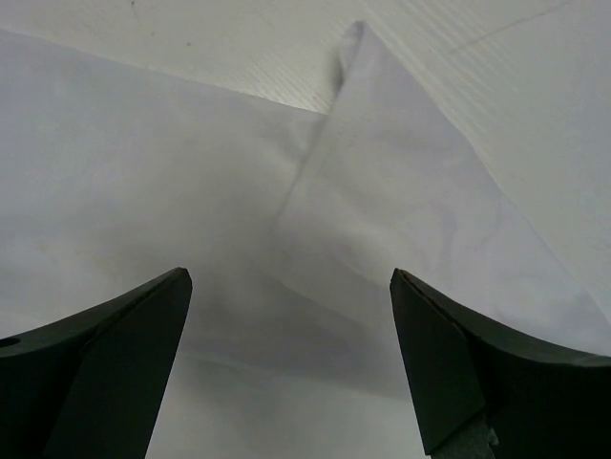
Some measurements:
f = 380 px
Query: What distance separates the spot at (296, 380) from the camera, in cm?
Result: About 22.4 cm
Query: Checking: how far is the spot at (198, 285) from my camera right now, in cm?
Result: About 21.7 cm
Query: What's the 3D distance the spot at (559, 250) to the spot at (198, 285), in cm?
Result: About 21.5 cm
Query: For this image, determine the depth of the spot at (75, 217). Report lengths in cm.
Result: About 21.2 cm
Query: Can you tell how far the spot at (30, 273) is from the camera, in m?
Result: About 0.214 m
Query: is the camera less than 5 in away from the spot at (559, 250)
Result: No
